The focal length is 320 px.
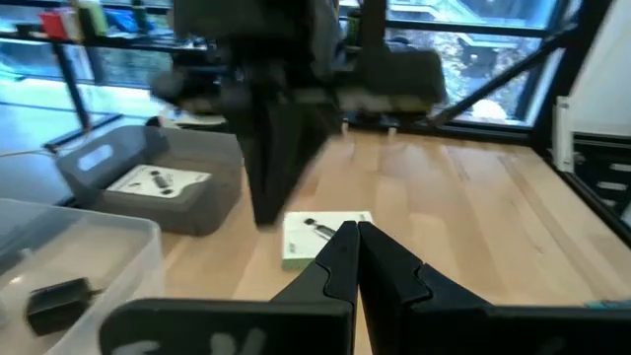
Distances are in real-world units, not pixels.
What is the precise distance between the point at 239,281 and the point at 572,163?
2.109 ft

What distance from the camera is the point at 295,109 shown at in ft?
0.59

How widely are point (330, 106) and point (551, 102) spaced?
0.66 metres

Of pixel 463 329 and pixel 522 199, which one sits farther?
pixel 522 199

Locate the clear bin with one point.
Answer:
(59, 296)

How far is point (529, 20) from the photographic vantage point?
3082 millimetres

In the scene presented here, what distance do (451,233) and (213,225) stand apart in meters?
0.31

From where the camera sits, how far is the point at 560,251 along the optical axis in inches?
15.71

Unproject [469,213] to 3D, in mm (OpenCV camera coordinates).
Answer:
(219, 47, 461)

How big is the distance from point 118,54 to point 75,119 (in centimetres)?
88.2

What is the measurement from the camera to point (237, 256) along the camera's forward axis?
0.37m

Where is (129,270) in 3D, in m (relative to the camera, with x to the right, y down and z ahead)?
(-0.143, 0.068, 0.240)

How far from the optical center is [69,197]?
406mm

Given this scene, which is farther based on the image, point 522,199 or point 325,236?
point 522,199

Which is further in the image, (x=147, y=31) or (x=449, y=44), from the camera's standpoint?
(x=449, y=44)

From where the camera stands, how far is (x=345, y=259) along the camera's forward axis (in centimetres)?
7.6

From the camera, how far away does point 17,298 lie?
30.5cm

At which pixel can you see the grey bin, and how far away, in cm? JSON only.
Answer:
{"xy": [148, 182], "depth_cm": 45.2}

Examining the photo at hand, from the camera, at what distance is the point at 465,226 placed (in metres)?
0.43
